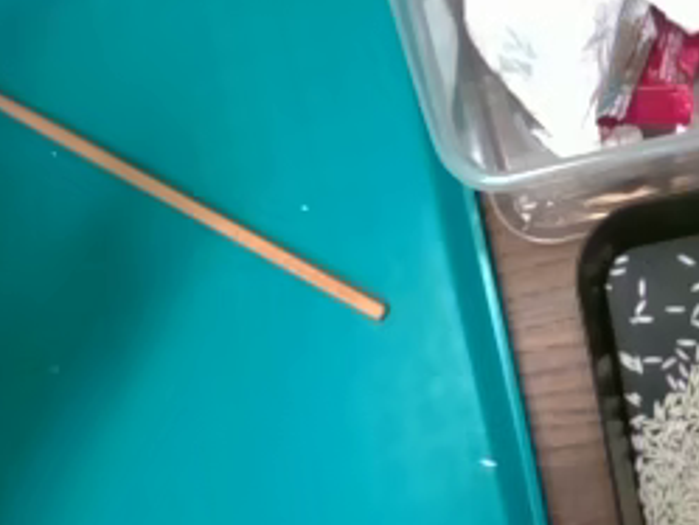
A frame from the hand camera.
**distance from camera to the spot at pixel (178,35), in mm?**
408 millimeters from the camera.

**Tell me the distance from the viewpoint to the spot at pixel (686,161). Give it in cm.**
28.8 centimeters.

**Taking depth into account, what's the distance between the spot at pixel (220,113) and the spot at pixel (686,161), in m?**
Approximately 0.198 meters.

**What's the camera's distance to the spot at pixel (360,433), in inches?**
Around 14.4 inches.

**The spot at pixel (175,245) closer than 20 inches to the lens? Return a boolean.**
true

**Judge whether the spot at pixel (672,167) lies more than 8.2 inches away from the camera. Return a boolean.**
true

